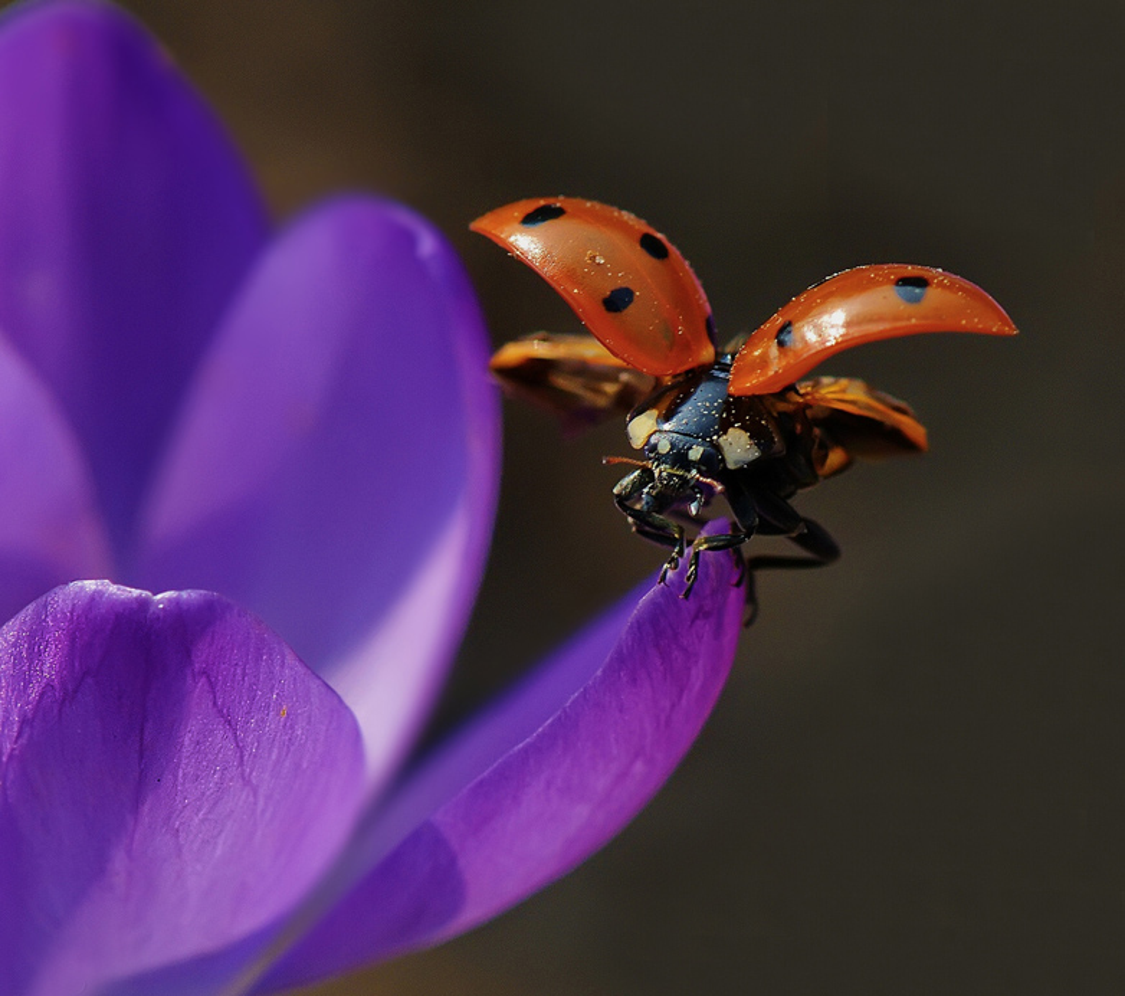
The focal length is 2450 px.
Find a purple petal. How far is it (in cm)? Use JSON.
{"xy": [340, 461], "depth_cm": 6.5}
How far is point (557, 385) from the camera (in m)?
0.06
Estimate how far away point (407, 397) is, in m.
0.06
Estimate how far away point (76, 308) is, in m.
0.06
